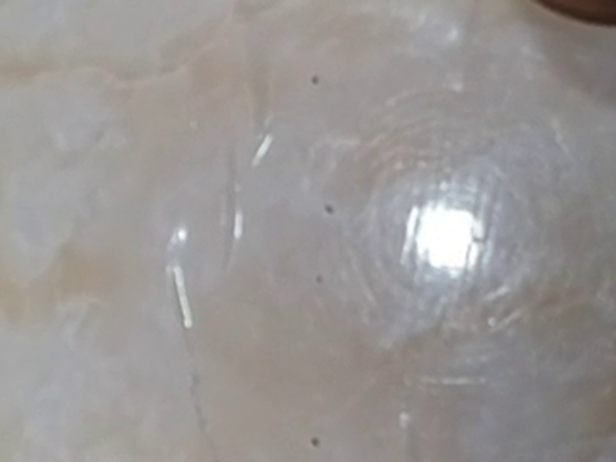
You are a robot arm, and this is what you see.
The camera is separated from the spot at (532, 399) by 194 mm.
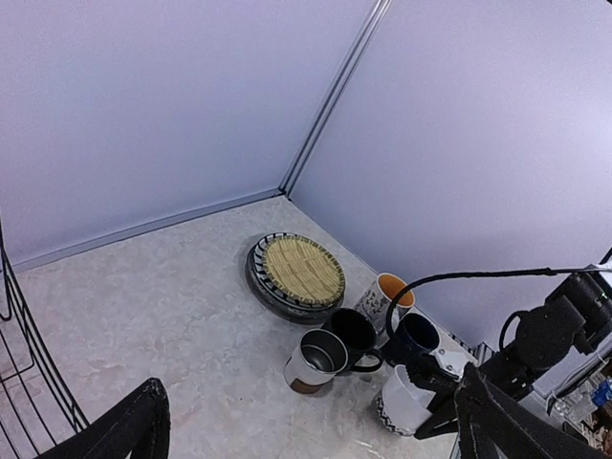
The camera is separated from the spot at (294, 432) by 426 mm.
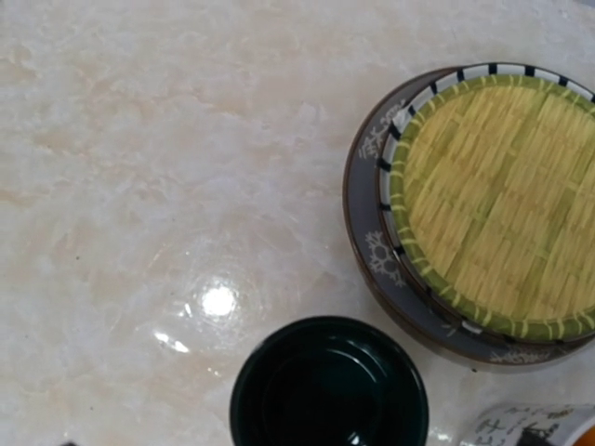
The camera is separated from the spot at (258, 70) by 360 mm.
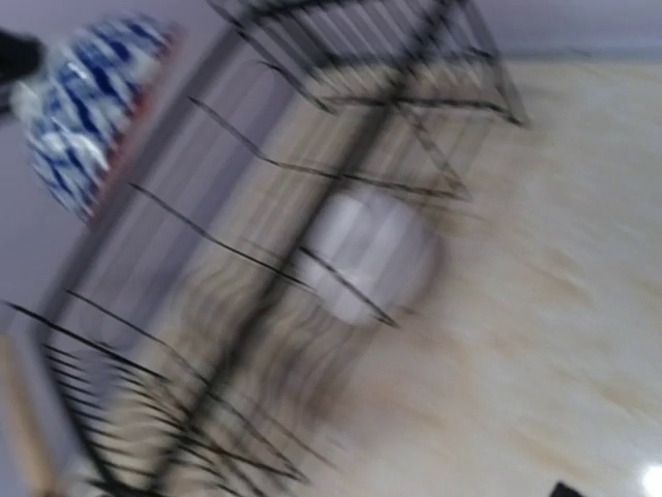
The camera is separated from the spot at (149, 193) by 649 mm.
